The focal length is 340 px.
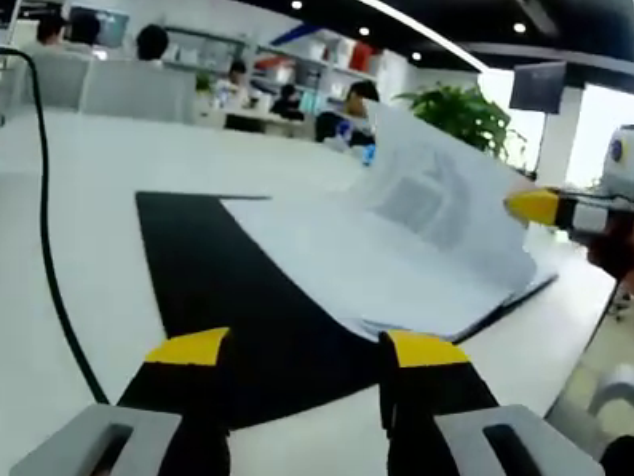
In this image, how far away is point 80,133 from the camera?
0.580 metres

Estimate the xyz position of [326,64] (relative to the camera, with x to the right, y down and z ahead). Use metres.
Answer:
(0.189, -2.949, 5.255)

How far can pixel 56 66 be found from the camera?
103.5 centimetres

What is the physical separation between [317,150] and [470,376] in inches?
42.59

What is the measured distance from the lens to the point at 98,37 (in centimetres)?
214.6

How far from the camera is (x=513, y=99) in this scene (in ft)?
6.855

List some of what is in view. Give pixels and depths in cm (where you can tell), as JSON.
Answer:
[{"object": "bound document", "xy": [374, 257], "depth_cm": 33.9}, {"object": "black mat", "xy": [197, 267], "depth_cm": 24.6}, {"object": "black cable", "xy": [45, 216]}]

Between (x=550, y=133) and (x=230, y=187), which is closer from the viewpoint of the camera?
(x=230, y=187)

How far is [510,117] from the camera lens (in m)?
0.757

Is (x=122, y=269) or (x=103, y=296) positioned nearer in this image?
(x=103, y=296)

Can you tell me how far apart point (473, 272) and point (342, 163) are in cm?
66.8

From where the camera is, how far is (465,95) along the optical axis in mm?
804

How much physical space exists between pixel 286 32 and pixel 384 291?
595.1cm

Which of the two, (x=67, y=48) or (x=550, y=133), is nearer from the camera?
(x=67, y=48)

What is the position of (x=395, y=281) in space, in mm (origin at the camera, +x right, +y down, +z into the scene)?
(70, 40, 296)

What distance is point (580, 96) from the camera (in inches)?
148.69

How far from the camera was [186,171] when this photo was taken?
488mm

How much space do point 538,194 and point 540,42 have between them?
5.520 metres
